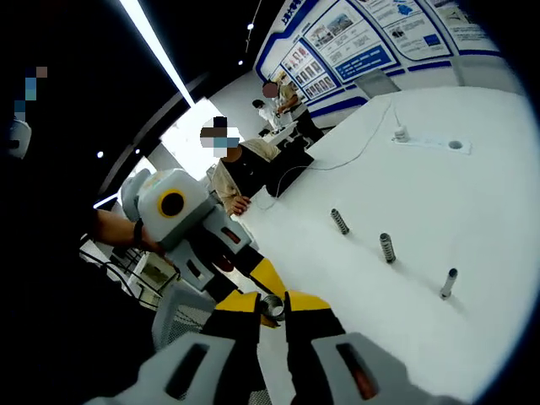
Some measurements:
I want to know how far point x=291, y=178 is from the camera. (Unit: cm) Digits only.
66.9
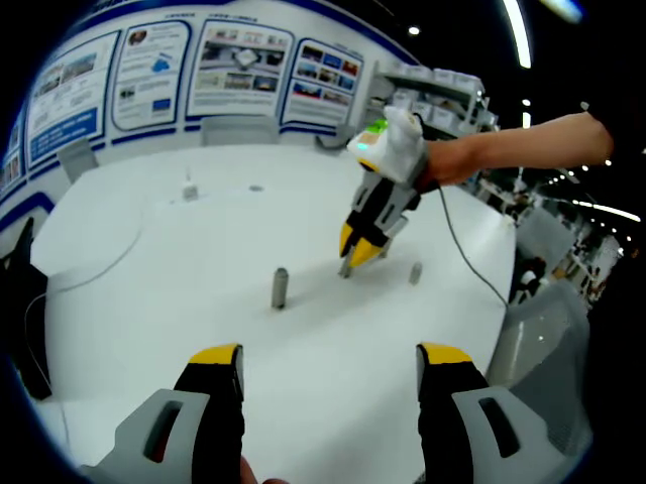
I want to know how far point x=327, y=128 is from the camera. (Unit: cm) Digits only.
240.2
